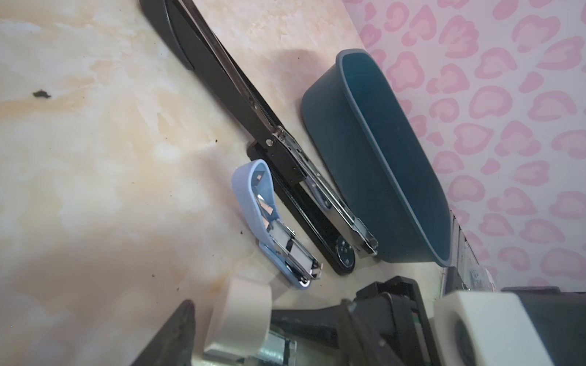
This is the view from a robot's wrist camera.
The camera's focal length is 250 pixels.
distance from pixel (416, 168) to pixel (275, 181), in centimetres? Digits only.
27
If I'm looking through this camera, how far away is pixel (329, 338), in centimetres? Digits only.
15
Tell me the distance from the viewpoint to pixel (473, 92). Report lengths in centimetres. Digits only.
61
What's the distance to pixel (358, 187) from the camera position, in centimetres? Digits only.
28
